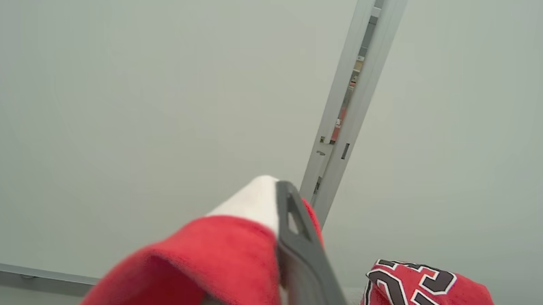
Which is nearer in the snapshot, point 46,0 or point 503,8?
point 46,0

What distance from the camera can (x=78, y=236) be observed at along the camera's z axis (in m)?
0.688

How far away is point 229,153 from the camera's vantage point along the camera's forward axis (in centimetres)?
67.3

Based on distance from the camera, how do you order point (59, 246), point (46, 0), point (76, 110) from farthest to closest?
point (59, 246)
point (76, 110)
point (46, 0)

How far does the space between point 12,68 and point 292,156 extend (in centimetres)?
53.9

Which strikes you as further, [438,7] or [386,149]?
[386,149]

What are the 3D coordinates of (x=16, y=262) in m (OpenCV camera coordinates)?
(-0.552, 0.238, 0.690)

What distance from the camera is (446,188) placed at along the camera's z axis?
75.1 centimetres

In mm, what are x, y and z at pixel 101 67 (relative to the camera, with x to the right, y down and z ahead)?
(-303, -153, 592)

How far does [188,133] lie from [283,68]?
8.70 inches

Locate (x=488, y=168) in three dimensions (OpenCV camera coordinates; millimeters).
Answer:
(479, 37, 746)

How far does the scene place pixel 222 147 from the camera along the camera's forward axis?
667 mm

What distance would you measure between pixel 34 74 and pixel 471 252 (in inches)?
39.85

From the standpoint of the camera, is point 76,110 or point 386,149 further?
point 386,149

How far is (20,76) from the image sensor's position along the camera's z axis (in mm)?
578

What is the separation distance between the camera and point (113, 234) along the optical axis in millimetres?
695

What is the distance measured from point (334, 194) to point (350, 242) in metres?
0.132

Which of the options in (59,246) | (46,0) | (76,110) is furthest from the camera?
(59,246)

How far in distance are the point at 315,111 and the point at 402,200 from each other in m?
0.291

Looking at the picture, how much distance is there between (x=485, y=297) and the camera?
34.0cm

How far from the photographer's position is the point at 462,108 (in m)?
0.697

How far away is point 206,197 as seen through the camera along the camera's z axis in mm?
695

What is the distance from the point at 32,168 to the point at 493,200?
3.242 ft
